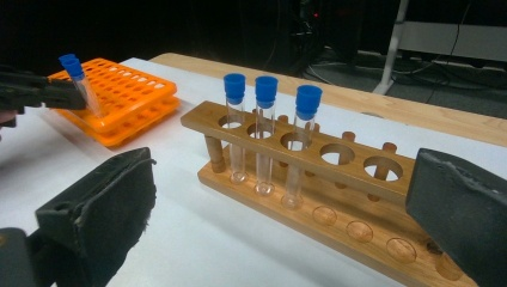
distance camera the wooden test tube rack
I'd estimate 0.217 m.
From this photo, how wide is the blue cap @ column 267, row 81?
My estimate is 0.014 m.
Longest visible extent of the blue cap @ column 267, row 81?
Somewhere around 0.023 m.
How far from the camera would you say the blue cap @ column 267, row 81 is?
0.182 m from the camera.
